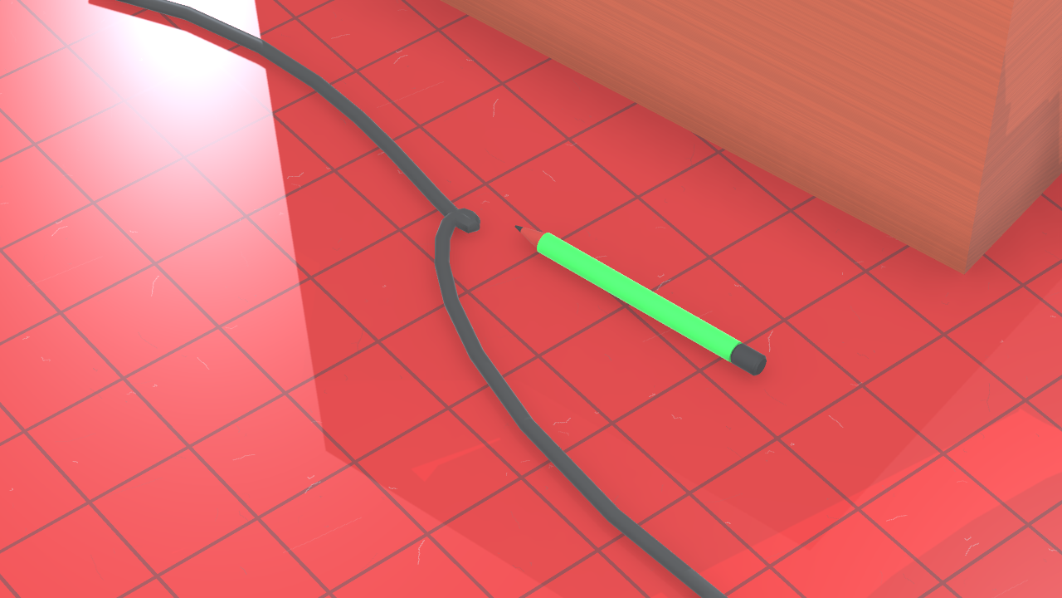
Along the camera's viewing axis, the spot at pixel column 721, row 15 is 1.205 meters out.
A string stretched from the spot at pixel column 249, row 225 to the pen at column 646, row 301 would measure 0.171 meters.
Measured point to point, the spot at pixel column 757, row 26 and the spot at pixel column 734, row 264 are 0.098 meters apart.
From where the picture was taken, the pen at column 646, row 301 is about 1.176 meters away.
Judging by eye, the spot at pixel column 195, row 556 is 1.088 meters from the camera.
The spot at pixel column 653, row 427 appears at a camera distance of 1.139 meters.
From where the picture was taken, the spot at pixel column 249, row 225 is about 1.213 meters away.
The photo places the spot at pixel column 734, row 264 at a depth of 1.203 meters.
